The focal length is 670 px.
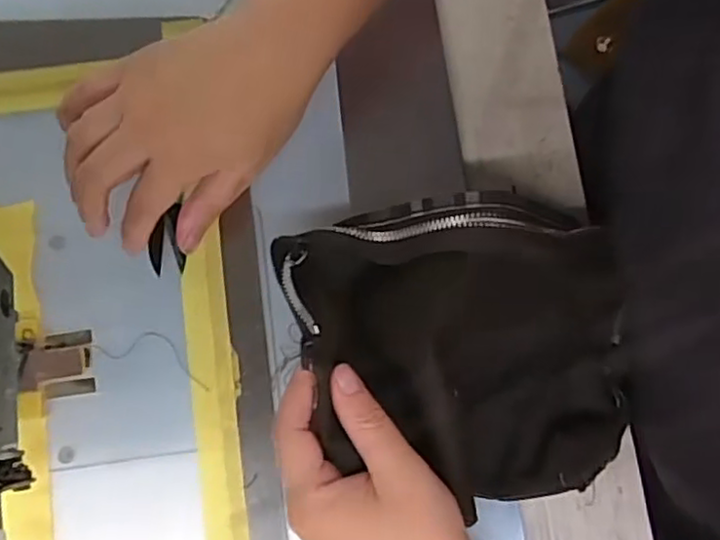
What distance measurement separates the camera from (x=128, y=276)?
0.376 metres

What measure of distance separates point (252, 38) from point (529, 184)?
182 millimetres

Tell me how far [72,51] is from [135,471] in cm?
24.4

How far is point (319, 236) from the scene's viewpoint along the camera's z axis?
0.337 m

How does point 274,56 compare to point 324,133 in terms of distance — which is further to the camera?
point 324,133

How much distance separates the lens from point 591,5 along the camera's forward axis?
1.003 meters

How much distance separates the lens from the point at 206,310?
14.55 inches

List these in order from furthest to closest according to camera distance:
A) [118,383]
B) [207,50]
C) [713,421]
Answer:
[118,383] > [207,50] > [713,421]

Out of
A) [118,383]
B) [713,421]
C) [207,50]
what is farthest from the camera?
[118,383]

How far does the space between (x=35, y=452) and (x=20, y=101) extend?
0.651 feet

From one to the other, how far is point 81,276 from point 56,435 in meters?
0.086

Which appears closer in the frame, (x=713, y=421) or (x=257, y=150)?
(x=713, y=421)

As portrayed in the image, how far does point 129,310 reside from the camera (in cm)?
37.3

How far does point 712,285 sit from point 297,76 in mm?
210

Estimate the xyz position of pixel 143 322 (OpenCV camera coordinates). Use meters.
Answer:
(-0.119, 0.029, 0.372)

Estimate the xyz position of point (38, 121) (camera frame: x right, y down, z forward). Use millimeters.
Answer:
(-187, -86, 388)

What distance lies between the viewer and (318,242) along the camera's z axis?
336mm

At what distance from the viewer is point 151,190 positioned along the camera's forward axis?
32.5 centimetres

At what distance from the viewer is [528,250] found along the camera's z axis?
1.031 feet

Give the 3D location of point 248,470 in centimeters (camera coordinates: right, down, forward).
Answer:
(-5.9, 10.6, 36.1)

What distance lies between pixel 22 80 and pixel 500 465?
13.64 inches

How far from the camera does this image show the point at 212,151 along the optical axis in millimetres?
324
